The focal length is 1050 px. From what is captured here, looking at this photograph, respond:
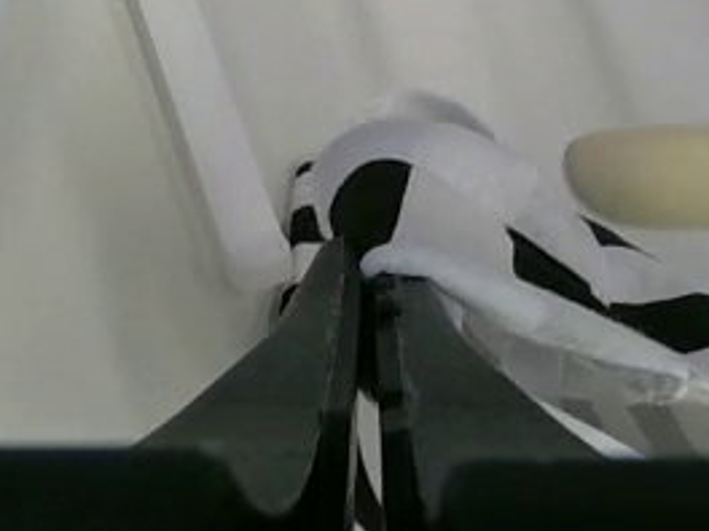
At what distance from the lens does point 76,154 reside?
0.500 metres

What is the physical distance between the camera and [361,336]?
115mm

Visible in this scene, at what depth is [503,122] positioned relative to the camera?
1.874ft

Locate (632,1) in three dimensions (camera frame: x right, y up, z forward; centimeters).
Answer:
(16.9, 16.0, 61.5)

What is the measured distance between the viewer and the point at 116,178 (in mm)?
503

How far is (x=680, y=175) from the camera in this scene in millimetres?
101

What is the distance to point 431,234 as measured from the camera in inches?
5.91

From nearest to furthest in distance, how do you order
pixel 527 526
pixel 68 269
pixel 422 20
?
1. pixel 527 526
2. pixel 68 269
3. pixel 422 20

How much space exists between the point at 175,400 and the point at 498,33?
10.54 inches

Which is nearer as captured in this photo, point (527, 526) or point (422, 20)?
point (527, 526)

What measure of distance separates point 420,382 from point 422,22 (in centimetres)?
49.6

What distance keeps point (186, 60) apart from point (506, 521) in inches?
19.33

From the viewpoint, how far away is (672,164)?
0.101m

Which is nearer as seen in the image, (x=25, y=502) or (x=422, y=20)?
(x=25, y=502)

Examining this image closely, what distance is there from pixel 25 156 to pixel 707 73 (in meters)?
0.395

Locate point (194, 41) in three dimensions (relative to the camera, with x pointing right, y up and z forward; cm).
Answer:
(-7.9, 11.1, 51.0)

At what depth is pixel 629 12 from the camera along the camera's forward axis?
0.612m

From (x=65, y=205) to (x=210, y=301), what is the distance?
8.1 centimetres

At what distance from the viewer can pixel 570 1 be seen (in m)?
0.601

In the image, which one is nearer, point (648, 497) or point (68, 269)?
point (648, 497)

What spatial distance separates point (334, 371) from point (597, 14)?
0.551m

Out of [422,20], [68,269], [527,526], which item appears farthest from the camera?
[422,20]

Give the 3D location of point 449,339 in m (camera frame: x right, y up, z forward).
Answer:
(0.010, -0.007, 0.106)
